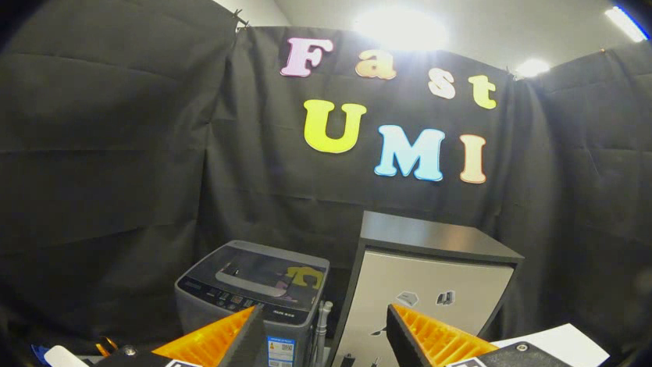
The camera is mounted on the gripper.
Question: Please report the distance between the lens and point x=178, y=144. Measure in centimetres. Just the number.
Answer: 96.7

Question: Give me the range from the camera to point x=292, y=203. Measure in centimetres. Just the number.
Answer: 125.7

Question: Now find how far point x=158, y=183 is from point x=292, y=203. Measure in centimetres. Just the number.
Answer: 64.6

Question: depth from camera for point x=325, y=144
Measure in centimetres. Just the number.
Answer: 128.6

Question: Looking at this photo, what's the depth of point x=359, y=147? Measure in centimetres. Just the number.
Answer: 128.9

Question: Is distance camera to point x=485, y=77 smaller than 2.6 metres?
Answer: Yes.

